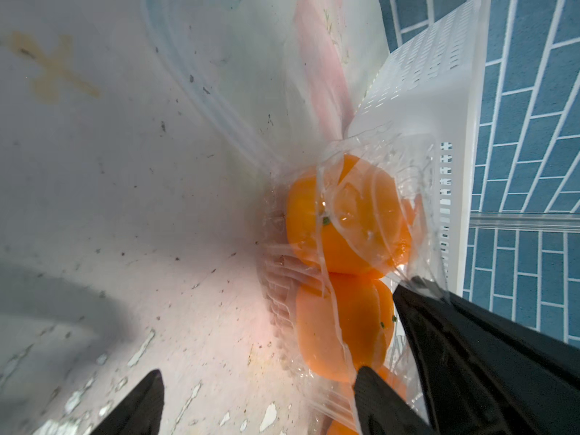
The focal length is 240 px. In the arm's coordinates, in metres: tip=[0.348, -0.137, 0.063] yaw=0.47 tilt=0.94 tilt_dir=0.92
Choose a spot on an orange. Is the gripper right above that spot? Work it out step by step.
Orange: at (374, 328)
Spot straight below the gripper: (181, 327)
Gap right in the picture ≈ 0.076 m
Gap up in the picture ≈ -0.007 m
Picture right, in the arm's axes = (cos(yaw), sin(yaw)) = (cos(0.47), sin(0.47)) = (0.892, 0.453)
Picture up, in the arm's axes = (-sin(yaw), cos(yaw)) = (-0.453, 0.892)
Move = gap right * picture right + gap up * picture up = 0.076 * (0.892, 0.453) + (-0.007) * (-0.453, 0.892) = (0.071, 0.028) m
New position = tip + move = (0.348, -0.137) + (0.071, 0.028) = (0.419, -0.109) m
Distance to move = sqrt(0.071^2 + 0.028^2) = 0.076 m
Lined up (within 0.02 m)? 0.076 >= 0.02, so no
